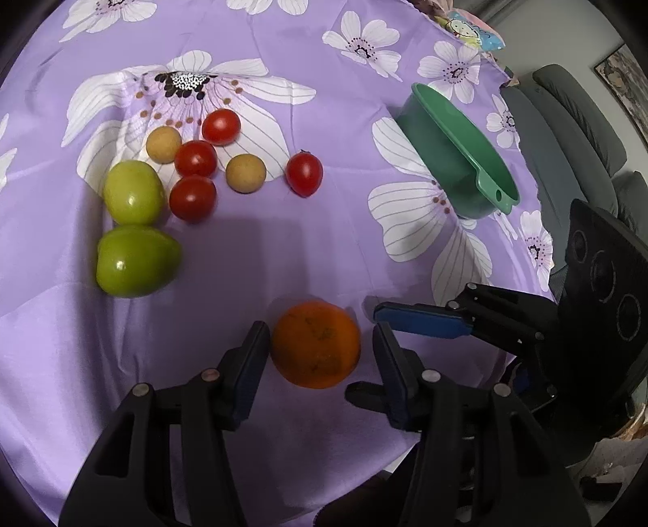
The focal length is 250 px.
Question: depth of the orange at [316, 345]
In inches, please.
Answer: 3.9 in

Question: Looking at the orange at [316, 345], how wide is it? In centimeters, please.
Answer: 4.0 cm

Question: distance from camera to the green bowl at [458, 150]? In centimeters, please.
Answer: 19.3 cm

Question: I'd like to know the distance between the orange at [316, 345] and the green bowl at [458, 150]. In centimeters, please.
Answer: 21.4 cm

